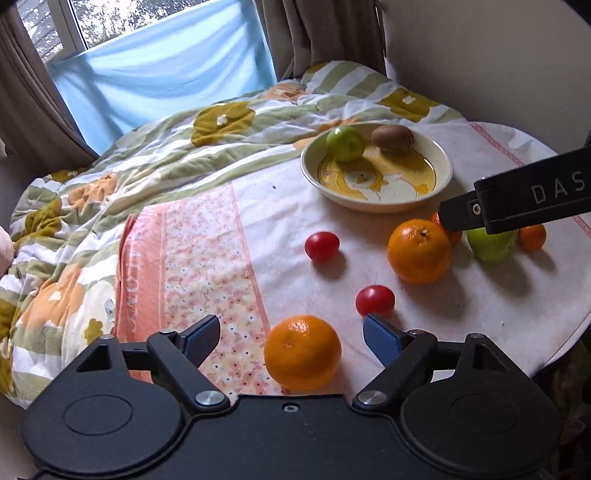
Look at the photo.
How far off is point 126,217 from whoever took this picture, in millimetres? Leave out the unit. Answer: 755
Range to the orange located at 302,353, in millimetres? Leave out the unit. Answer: 184
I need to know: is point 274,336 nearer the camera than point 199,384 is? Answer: no
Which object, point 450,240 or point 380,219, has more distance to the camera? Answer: point 380,219
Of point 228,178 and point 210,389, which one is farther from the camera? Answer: point 228,178
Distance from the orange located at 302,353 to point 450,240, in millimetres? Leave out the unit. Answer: 186
